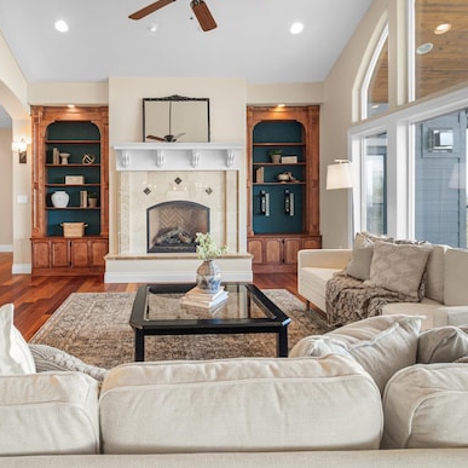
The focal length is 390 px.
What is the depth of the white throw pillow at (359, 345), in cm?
106.1
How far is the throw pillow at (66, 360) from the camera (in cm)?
122.2
